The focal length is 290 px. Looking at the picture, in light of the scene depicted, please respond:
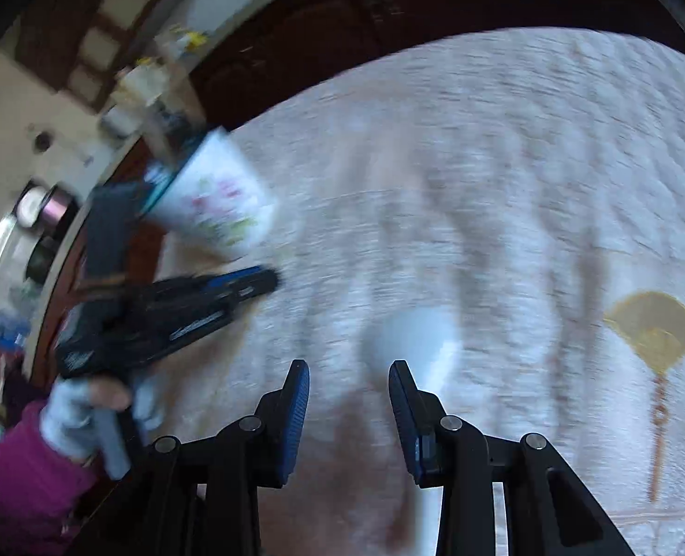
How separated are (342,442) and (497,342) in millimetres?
99

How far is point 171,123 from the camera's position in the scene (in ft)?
0.795

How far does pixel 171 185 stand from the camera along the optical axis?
205 millimetres

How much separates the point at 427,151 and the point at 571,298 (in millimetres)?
156

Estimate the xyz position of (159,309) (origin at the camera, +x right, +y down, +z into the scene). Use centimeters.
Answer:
(-10.4, 1.6, 14.0)

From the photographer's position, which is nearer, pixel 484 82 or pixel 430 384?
pixel 430 384

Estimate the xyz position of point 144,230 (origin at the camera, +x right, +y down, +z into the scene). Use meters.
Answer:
(-0.903, -0.234, 1.083)

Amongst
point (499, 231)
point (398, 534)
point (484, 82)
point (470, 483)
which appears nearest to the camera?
point (470, 483)

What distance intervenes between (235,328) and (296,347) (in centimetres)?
8.0

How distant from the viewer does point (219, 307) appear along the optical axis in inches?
6.25

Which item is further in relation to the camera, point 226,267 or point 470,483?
point 226,267

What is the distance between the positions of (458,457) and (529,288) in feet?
0.337

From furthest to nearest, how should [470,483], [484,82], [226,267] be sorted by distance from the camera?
[226,267], [484,82], [470,483]

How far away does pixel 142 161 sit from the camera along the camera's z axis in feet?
3.447

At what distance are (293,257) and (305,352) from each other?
8.8 centimetres

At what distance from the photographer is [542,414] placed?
0.095m

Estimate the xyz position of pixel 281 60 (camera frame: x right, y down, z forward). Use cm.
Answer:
(-19.0, -69.0, 70.3)

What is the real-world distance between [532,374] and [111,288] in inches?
8.43

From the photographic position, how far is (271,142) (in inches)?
13.16

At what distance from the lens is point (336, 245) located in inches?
8.62

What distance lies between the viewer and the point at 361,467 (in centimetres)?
12.9

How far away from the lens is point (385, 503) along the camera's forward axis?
11.1cm
